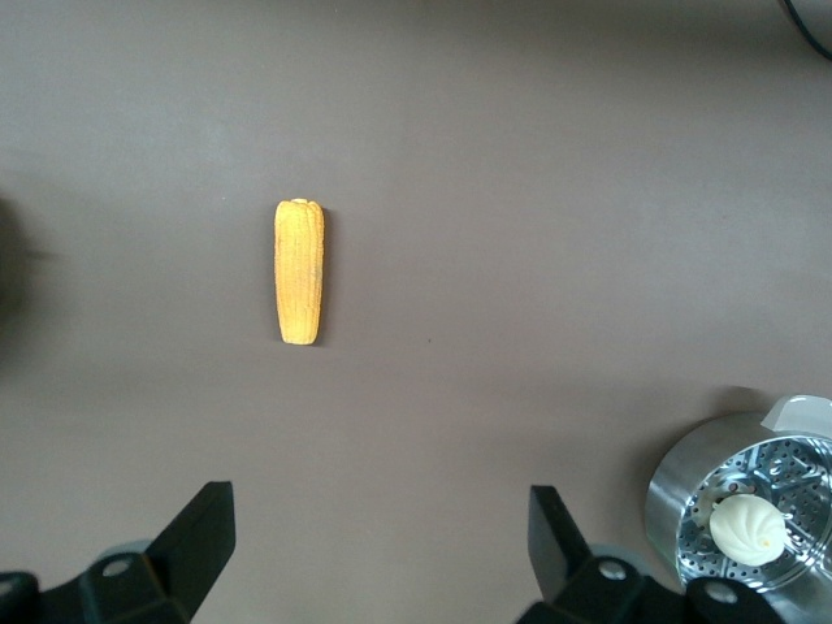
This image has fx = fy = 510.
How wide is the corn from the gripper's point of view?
1.9 inches
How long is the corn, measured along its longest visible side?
6.0 inches
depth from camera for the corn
20.5 inches
